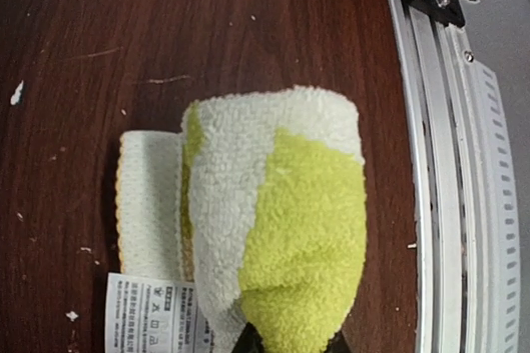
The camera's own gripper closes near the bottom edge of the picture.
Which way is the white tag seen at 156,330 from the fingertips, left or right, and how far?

4.4 centimetres left

